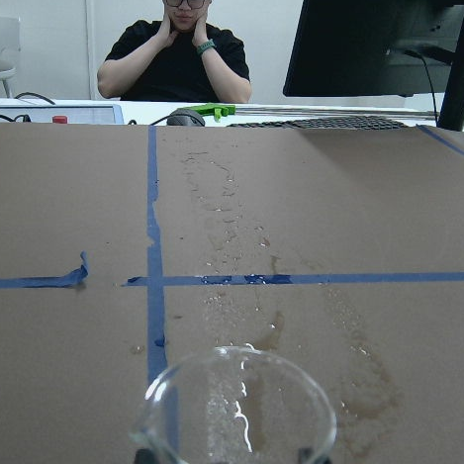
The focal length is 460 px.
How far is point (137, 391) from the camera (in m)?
0.209
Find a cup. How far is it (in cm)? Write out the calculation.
Position in the image: (233, 405)
Edges: (143, 405), (329, 405)
Size in the image = 329 − 143 = 186 px
Real size ≈ 8.4 cm
Depth = focal length × real size / size in the image = 460 × 8.4 / 186 = 20.8 cm
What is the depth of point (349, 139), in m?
0.625
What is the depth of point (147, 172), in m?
0.475
